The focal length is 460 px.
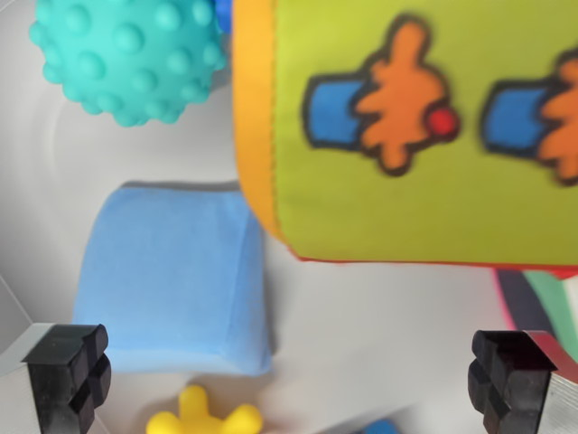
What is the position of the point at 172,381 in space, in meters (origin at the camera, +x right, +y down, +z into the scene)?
(-0.068, 0.090, 0.254)

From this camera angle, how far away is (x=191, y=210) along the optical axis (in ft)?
0.677

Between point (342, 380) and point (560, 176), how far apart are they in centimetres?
20.9

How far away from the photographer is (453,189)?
6.4 cm

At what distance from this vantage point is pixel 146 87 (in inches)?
5.94

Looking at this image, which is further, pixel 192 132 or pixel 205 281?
pixel 192 132

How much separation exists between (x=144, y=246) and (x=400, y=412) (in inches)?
6.51

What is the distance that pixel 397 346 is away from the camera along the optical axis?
0.243 m

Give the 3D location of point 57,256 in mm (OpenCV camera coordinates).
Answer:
(-119, 19, 230)

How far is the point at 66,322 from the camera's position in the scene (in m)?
0.235

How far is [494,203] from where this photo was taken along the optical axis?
6.5 centimetres

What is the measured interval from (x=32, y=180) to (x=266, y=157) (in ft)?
0.645

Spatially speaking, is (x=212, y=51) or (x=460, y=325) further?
(x=460, y=325)

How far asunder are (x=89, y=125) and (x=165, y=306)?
0.313 feet

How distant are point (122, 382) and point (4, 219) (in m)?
0.105

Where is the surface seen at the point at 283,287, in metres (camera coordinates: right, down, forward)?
(-0.007, 0.036, 0.235)

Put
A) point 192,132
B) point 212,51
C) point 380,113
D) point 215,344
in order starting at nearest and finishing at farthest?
point 380,113, point 212,51, point 215,344, point 192,132

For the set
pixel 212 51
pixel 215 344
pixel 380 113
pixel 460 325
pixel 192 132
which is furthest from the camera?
pixel 460 325

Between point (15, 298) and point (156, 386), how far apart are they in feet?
0.283

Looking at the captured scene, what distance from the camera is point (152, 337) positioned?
0.187m

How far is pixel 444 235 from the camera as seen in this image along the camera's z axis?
68 mm

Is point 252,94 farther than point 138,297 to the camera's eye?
No

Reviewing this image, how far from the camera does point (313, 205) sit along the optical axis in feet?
0.220
